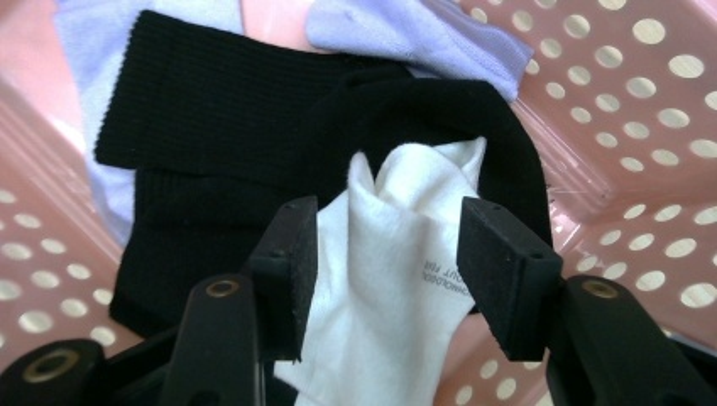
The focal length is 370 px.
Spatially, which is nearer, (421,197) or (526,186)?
(421,197)

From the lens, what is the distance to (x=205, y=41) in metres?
0.166

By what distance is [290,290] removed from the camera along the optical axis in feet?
0.237

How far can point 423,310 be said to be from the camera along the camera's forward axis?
0.132 meters

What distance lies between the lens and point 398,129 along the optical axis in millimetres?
148

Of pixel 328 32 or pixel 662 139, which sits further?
pixel 328 32

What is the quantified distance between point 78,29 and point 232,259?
128 millimetres

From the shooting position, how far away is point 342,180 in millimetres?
149

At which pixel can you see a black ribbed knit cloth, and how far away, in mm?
[254,109], 162 mm

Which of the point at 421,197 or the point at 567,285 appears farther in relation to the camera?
the point at 421,197

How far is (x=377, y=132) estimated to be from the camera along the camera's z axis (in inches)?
5.80

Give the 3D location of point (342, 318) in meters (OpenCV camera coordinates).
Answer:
(-0.006, 0.042, 0.132)

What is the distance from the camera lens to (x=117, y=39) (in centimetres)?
16.7

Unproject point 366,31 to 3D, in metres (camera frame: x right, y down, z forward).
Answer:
(0.004, -0.073, 0.156)

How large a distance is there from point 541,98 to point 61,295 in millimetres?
209

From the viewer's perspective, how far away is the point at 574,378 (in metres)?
0.061

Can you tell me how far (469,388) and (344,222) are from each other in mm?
86

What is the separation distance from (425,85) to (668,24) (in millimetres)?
72
